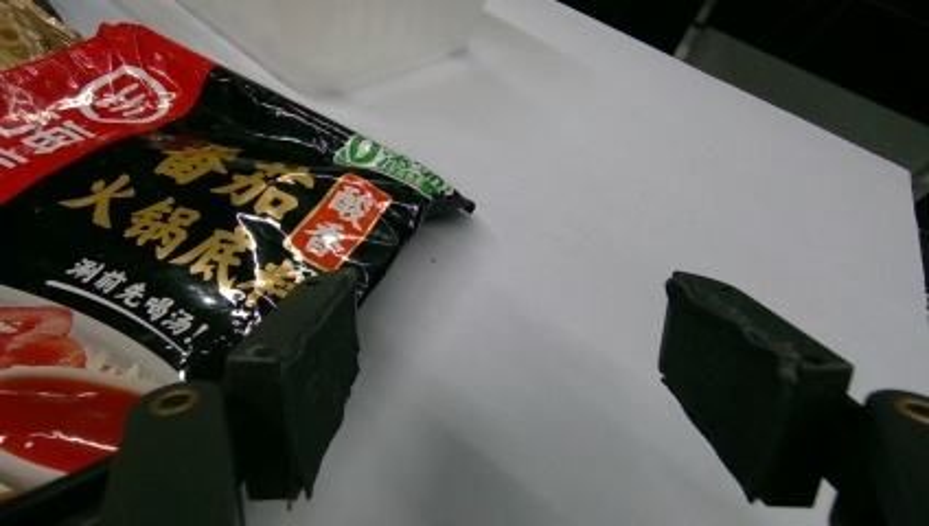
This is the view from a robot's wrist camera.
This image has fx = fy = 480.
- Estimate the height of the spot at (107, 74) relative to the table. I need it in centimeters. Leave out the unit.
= 2.6
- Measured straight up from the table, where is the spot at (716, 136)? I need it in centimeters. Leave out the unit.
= 0.0
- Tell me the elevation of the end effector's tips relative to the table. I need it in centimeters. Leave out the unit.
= 4.7
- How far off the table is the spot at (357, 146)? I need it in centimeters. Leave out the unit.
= 3.1
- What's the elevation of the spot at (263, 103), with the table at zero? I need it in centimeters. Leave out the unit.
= 2.9
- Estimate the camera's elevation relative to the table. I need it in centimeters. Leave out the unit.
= 13.2
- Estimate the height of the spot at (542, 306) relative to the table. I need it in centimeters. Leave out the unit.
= 0.0
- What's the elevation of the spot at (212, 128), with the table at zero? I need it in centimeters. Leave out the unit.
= 2.3
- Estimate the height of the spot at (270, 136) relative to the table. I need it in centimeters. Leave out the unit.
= 2.7
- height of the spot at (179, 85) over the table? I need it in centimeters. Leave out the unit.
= 2.6
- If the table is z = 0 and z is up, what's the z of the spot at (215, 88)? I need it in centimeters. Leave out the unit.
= 2.9
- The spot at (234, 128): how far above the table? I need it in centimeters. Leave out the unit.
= 2.4
